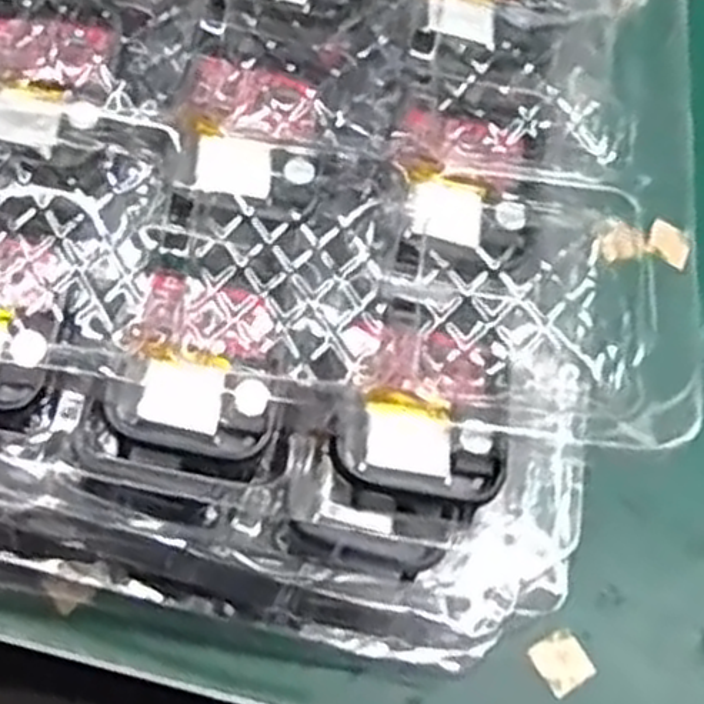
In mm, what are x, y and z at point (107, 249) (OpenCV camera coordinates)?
(-53, -22, 213)

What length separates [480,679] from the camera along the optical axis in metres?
0.323

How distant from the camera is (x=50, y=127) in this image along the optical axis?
0.223m

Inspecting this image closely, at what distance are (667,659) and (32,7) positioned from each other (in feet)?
0.867

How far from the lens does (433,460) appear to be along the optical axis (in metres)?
0.225

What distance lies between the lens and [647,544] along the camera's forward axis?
348 mm

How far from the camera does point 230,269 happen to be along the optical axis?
22.0 cm

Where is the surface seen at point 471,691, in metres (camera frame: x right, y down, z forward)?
(0.033, 0.098, 0.321)

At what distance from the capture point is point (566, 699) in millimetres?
326

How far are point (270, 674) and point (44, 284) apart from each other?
0.152 m

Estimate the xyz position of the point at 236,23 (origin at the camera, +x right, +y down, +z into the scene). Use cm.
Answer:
(-2.8, -7.8, 23.4)

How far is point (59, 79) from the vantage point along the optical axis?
0.734 feet

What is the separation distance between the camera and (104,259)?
213 mm

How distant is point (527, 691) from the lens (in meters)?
0.325
